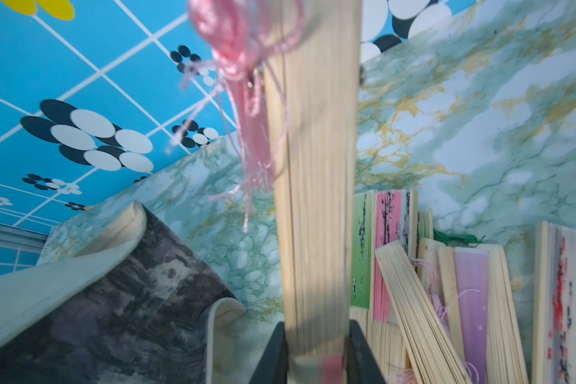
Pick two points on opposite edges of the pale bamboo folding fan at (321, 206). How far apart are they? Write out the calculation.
Real span ≈ 2.3 cm
Edge pixels: (275, 205), (353, 208)
Apparent span = √((353 − 275)² + (208 − 205)²) = 78 px
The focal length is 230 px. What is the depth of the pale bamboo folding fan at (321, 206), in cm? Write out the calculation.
Distance = focal length × real span ÷ apparent span = 230 × 2.3 ÷ 78 = 6.8 cm
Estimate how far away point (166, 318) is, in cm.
20.1
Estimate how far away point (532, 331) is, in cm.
16.6
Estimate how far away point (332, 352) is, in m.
0.081
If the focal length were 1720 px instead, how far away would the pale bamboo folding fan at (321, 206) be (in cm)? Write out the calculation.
Distance = focal length × real span ÷ apparent span = 1720 × 2.3 ÷ 78 = 50.7 cm
